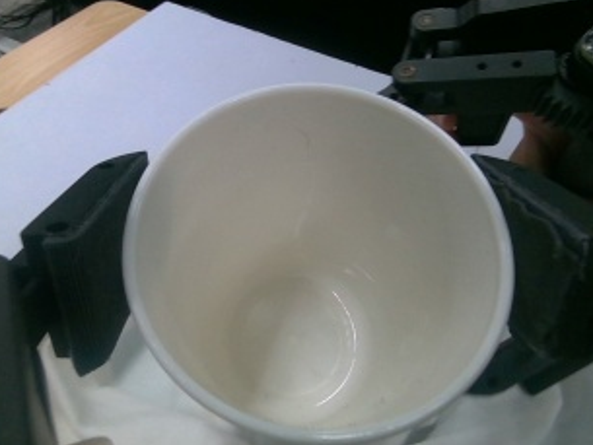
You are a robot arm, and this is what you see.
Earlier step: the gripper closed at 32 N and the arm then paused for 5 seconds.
(1) Estimate depth: the spot at pixel column 193, row 214.
Solution: 102 mm
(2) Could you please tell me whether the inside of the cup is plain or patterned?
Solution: Plain, with a glossy finish
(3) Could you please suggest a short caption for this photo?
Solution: White cup held between gripper jaws
(4) Tell me the distance between the camera and the spot at pixel column 199, row 294.
Solution: 109 mm
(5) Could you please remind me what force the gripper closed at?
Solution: 32 N
(6) I'd like the distance from the camera to the cup seen at column 313, row 269.
Solution: 133 mm
(7) How much distance separates the camera from the spot at pixel column 574, row 383?
Solution: 265 mm
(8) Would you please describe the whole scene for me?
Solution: An empty white cup is seen from above, between the dark jaws of a gripper. Beneath it are white and pale surfaces, with a bit of light wood at the upper left. More dark mechanical parts are visible at the upper right, against a dark background.
